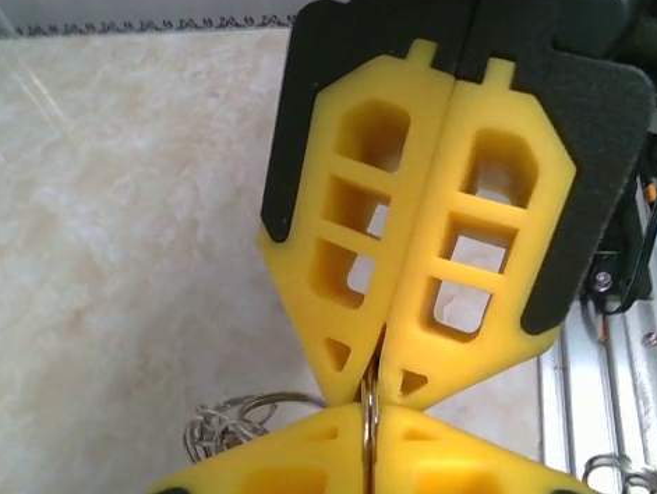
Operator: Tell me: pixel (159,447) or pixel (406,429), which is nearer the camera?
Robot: Pixel (406,429)
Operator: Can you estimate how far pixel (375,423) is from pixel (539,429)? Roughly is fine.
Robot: ~0.30 m
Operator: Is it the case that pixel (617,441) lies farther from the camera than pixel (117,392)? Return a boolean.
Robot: False
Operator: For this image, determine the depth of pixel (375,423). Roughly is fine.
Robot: ~0.08 m
